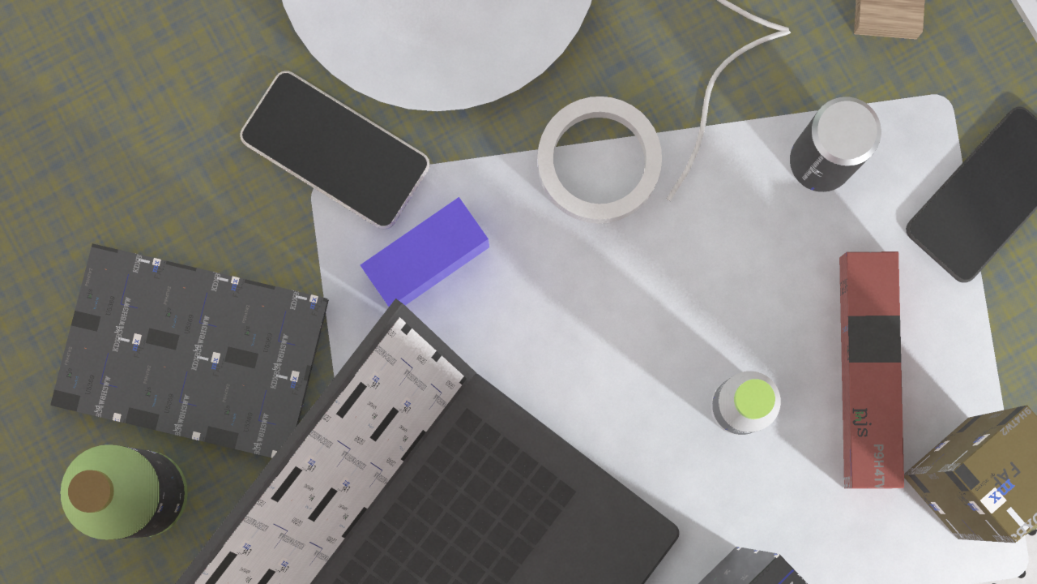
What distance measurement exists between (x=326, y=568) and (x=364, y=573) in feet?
0.10

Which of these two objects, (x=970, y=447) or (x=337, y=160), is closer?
(x=970, y=447)

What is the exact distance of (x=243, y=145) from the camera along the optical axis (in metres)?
1.64

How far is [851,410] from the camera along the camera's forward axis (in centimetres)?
157.8

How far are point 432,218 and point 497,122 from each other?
11.4 centimetres

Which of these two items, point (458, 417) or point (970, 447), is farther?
point (458, 417)

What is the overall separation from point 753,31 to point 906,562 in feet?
1.49

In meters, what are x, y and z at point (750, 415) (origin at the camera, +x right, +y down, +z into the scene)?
(0.176, 0.094, 1.503)

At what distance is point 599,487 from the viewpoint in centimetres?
159.8

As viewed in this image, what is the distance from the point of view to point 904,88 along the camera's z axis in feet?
5.40

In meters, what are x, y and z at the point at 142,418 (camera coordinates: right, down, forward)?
(-0.304, 0.102, 1.607)

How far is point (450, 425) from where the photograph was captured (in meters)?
1.60

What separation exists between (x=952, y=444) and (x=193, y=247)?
630 mm

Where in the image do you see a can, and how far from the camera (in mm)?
[835, 143], 1504 mm

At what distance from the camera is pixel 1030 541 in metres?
2.48

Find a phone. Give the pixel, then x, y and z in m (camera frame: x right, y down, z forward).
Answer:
[334,150], at (-0.151, -0.116, 1.633)

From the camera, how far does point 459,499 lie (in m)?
1.60

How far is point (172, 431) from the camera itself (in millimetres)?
1605
